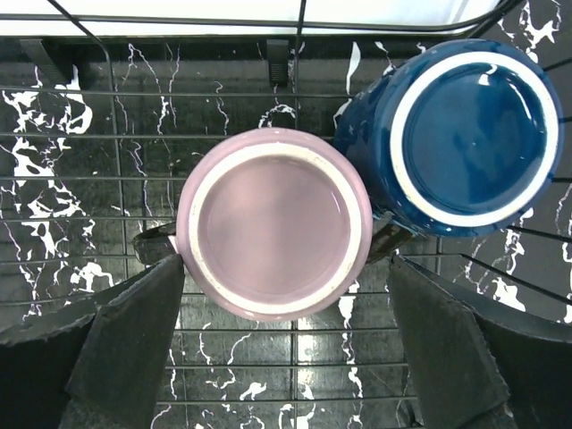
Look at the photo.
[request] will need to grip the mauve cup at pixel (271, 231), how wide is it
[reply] 73 mm
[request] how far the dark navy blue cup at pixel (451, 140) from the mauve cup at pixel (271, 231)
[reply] 83 mm
